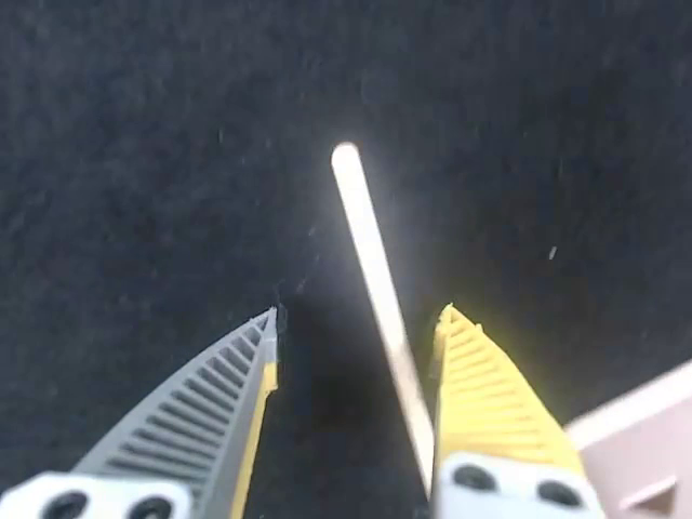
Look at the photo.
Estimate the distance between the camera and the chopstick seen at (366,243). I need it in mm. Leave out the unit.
118
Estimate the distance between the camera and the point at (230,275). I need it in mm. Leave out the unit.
119
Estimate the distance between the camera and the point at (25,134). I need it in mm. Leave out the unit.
103
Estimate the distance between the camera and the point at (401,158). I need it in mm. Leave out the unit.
111
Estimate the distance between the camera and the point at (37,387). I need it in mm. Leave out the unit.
127
